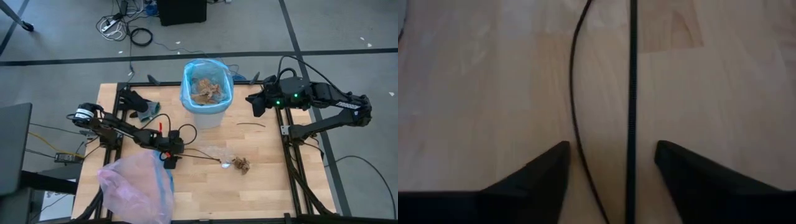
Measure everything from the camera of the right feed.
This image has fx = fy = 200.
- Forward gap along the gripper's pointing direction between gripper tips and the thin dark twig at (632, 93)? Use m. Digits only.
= 0.007
